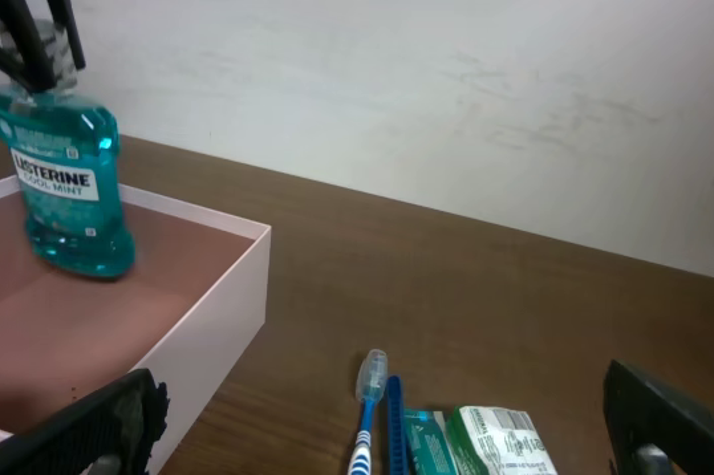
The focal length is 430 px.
If the teal mouthwash bottle near <57, 130> and the green packet near <424, 421> traded places in a tray, with the green packet near <424, 421> moving to where the teal mouthwash bottle near <57, 130> is, which way in the image would the green packet near <424, 421> move, left or right?
a) right
b) left
Answer: b
Counting the green packet near <424, 421> and the teal mouthwash bottle near <57, 130>, how many lie further left in the image than the teal mouthwash bottle near <57, 130>: none or one?
a) none
b) one
Answer: a
